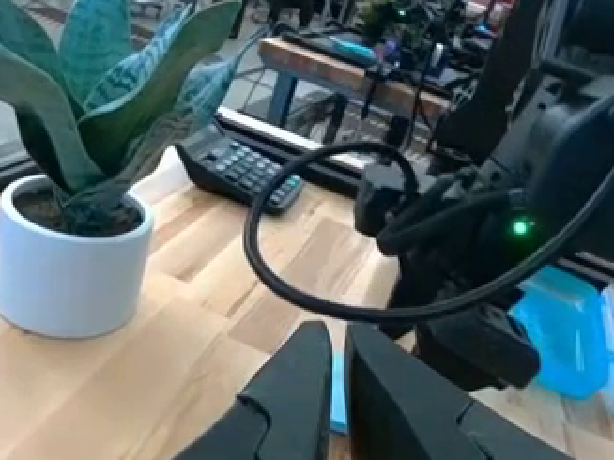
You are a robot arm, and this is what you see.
- fingertips to the plant pot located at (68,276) (centimetres): 30
